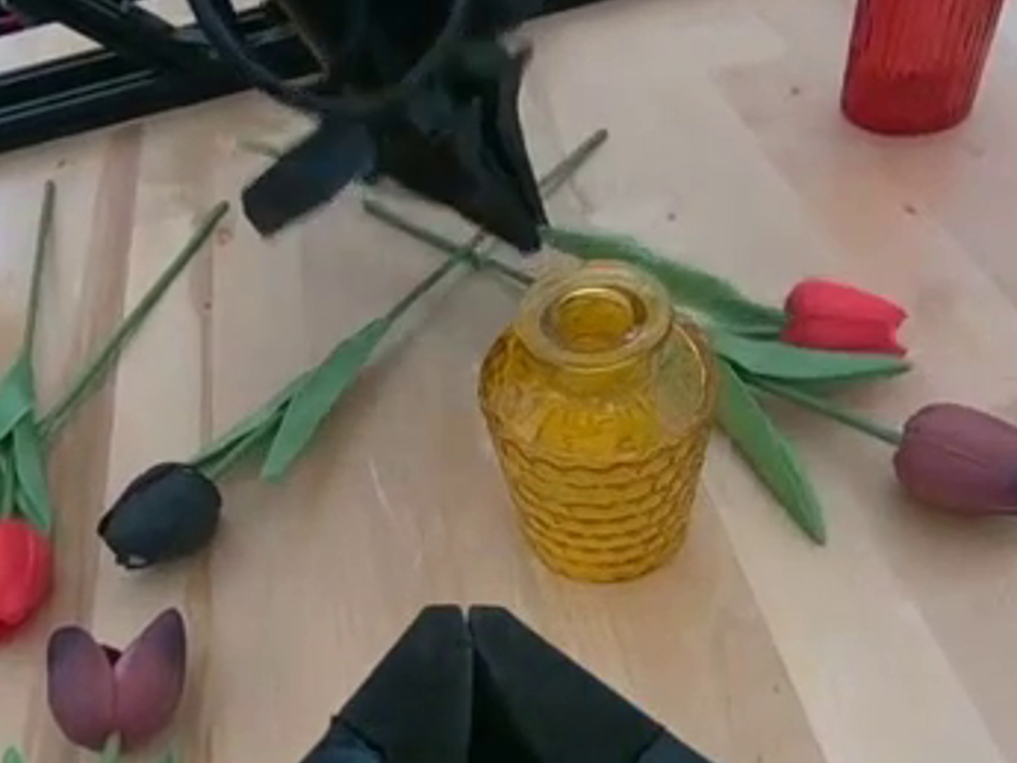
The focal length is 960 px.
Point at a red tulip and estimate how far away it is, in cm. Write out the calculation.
Position in the image: (7, 549)
Edge pixels: (5, 519), (5, 637)
Size in pixels = 637 - 519 = 118 px
True size: about 4.4 cm
Depth = focal length * true size / size in pixels = 960 * 4.4 / 118 = 35.8 cm
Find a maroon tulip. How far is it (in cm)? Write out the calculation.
Position in the image: (977, 469)
Edge pixels: (962, 513), (994, 418)
Size in pixels = sqrt((994 - 962)^2 + (513 - 418)^2) = 100 px
True size: about 3.2 cm
Depth = focal length * true size / size in pixels = 960 * 3.2 / 100 = 30.7 cm
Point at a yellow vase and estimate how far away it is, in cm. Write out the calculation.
Position in the image: (596, 369)
Edge pixels: (498, 457), (719, 383)
Size in pixels = sqrt((719 - 498)^2 + (457 - 383)^2) = 233 px
True size: about 6.8 cm
Depth = focal length * true size / size in pixels = 960 * 6.8 / 233 = 28.0 cm
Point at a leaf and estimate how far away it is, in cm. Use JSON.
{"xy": [328, 381], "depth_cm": 40.0}
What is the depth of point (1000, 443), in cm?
30.0
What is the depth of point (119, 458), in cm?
41.3
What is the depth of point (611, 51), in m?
0.542
